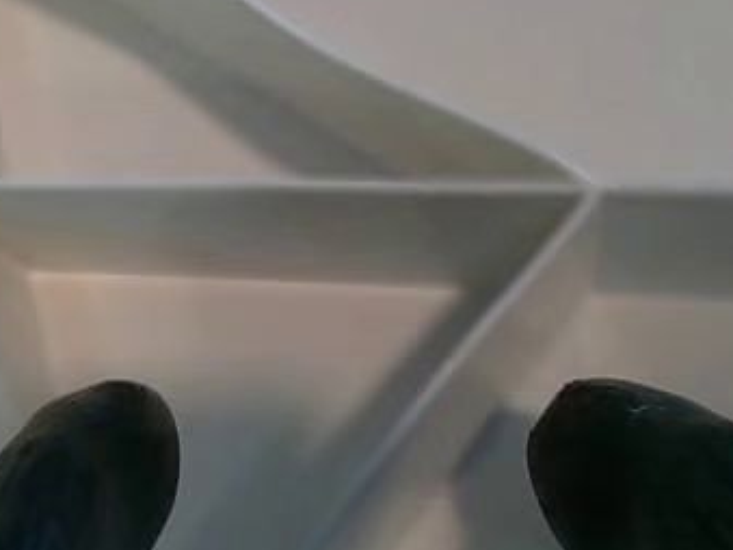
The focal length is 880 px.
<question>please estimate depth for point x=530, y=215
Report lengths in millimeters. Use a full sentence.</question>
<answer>Point x=530, y=215 has a depth from the camera of 106mm.</answer>
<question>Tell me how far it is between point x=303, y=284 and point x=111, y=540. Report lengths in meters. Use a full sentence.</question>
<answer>The 3D distance between point x=303, y=284 and point x=111, y=540 comes to 0.058m.</answer>
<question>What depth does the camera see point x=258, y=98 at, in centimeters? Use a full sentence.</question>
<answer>Looking through the camera, point x=258, y=98 is about 13.7cm away.</answer>
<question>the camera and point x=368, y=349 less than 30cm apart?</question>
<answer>yes</answer>
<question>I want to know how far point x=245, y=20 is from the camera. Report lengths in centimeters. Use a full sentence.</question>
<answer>Point x=245, y=20 has a depth from the camera of 13.0cm.</answer>
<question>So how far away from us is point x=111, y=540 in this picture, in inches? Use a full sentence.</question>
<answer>The distance between the lens and point x=111, y=540 is 3.0in.</answer>
